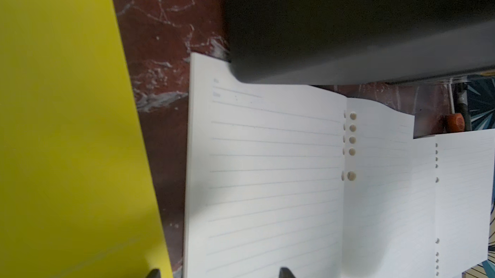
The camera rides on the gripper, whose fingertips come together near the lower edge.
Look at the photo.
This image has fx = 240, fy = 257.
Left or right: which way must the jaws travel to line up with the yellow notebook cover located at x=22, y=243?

left

